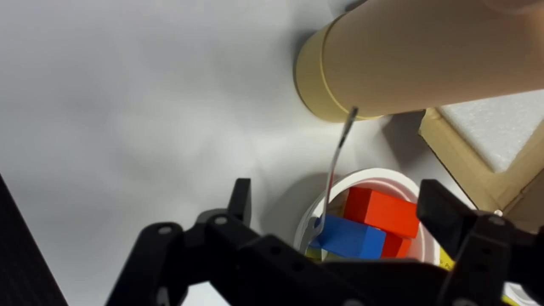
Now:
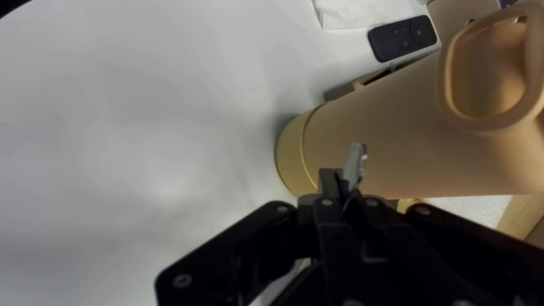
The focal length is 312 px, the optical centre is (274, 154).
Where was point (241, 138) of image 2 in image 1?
[258, 58]
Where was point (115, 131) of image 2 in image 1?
[131, 52]
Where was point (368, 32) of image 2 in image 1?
out of view
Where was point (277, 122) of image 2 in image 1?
[295, 41]
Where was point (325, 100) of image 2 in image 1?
[346, 16]
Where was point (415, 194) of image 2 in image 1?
[439, 100]
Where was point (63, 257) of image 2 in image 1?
[99, 173]
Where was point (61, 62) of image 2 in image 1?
out of view
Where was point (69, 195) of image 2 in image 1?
[95, 116]
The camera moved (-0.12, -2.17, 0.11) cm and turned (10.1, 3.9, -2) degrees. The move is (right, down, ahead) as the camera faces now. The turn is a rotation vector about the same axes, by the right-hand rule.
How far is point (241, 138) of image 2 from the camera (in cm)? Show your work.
In image 1: (258, 58)
Lens distortion: small
Corrected for the turn = (258, 58) rotated by (-10.1, -3.9, 2) degrees = (240, 114)
Parallax in y = 114 − 138 = -24 px
Pixels from centre = 114 − 154 = -40 px
Depth = (focal length × move down − pixels from centre × move ahead) / parallax = (312 × (-2.17) − (-40) × 0.11) / (-24) = (-677.04 − (-4.4)) / (-24) = -672.64 / (-24) = 28.0 cm
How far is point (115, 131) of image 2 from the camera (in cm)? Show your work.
In image 1: (131, 52)
Lens distortion: small
Corrected for the turn = (131, 52) rotated by (-10.1, -3.9, 2) degrees = (114, 103)
Parallax in y = 103 − 131 = -28 px
Pixels from centre = 103 − 154 = -51 px
Depth = (focal length × move down − pixels from centre × move ahead) / parallax = (312 × (-2.17) − (-51) × 0.11) / (-28) = (-677.04 − (-5.61)) / (-28) = -671.43 / (-28) = 24.0 cm
